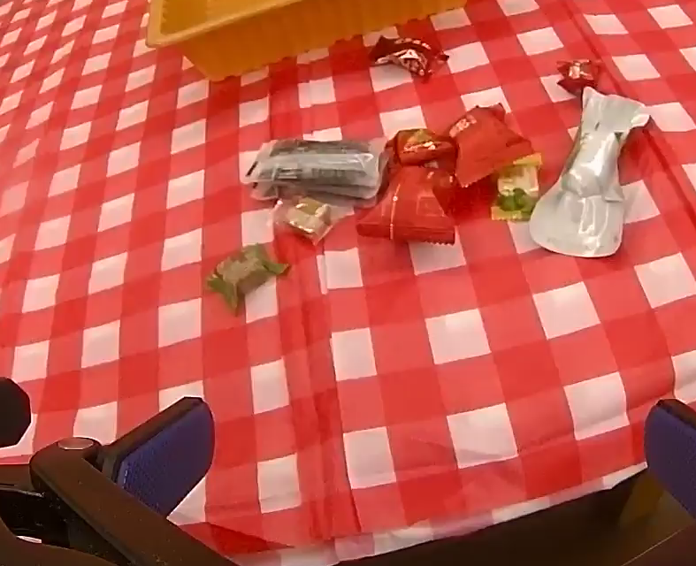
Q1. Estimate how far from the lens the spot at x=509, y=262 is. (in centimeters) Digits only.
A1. 34.8

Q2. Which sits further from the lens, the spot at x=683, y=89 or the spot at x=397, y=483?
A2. spot at x=683, y=89

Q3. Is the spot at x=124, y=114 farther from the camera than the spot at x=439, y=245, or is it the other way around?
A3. spot at x=124, y=114

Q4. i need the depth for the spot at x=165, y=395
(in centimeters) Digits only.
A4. 35.8

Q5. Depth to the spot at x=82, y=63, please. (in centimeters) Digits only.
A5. 60.9

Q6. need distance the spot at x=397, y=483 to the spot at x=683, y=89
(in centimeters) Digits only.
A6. 31.2

